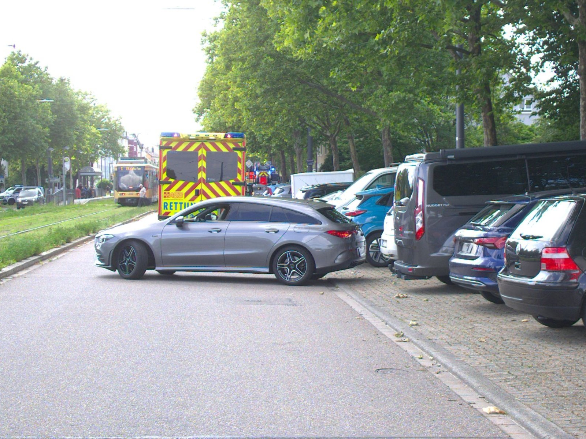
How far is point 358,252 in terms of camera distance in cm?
2032

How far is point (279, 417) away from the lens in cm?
853

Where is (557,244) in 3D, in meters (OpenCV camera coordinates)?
(2.46, 0.23, 11.69)

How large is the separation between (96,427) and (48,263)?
16.8m

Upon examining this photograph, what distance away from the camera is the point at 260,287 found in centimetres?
1981

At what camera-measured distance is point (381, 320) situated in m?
15.0

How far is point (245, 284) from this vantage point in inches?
809

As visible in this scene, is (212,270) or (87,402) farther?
(212,270)

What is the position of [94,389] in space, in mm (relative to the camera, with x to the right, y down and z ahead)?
(-1518, 1297, 9612)

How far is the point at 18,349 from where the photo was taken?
11852 millimetres

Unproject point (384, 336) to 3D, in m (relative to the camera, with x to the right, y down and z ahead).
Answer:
(0.98, 1.24, 13.45)

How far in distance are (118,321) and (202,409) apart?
5.76m

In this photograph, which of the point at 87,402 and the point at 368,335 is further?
the point at 368,335

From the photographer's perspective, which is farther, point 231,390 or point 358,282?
point 358,282

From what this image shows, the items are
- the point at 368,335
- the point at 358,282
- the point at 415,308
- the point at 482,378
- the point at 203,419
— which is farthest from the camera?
the point at 358,282

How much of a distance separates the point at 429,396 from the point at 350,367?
1660 mm

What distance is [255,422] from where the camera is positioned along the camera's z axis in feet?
27.1

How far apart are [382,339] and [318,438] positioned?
5.28 meters

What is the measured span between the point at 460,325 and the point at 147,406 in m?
5.92

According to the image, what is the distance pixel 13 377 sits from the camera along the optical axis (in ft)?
33.2

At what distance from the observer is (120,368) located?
35.5 feet

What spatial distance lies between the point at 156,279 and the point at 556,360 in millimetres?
10968

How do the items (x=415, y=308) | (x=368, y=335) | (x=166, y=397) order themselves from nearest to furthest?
(x=166, y=397), (x=368, y=335), (x=415, y=308)
